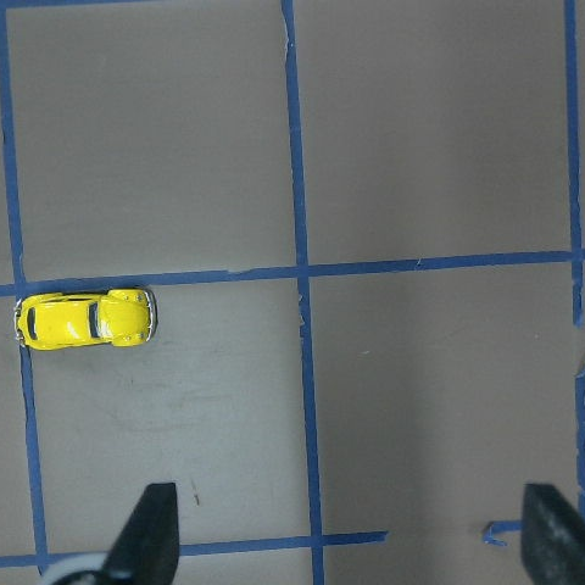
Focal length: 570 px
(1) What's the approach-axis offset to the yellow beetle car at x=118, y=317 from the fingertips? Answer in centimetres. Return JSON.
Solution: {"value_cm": 30.0}
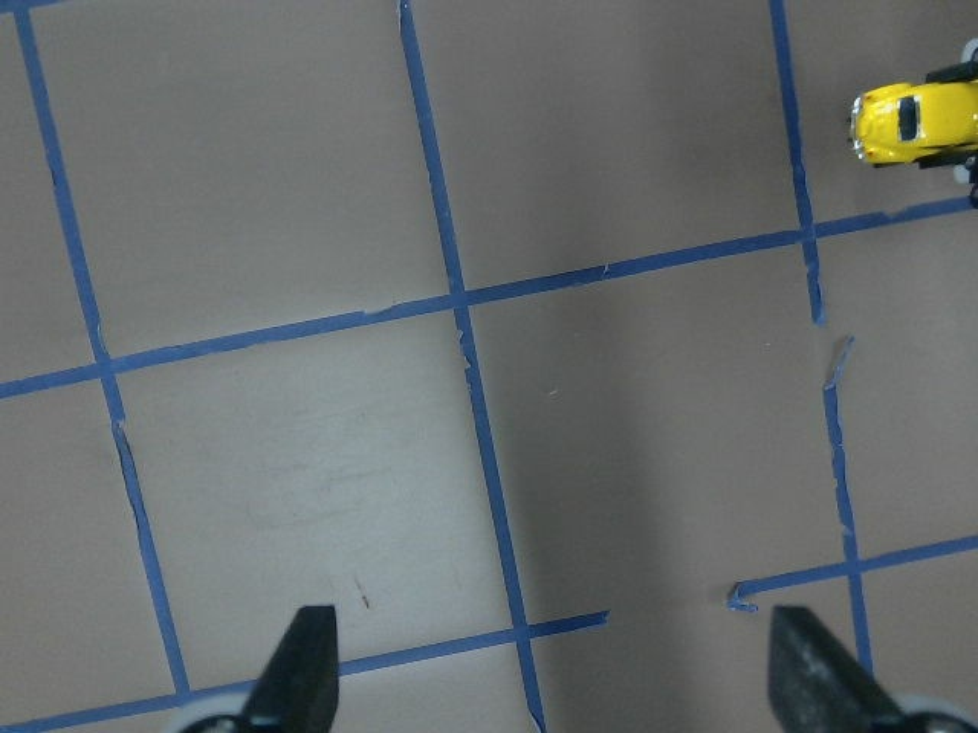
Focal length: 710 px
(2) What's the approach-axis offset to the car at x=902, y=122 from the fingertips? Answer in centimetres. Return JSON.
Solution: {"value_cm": 26.9}
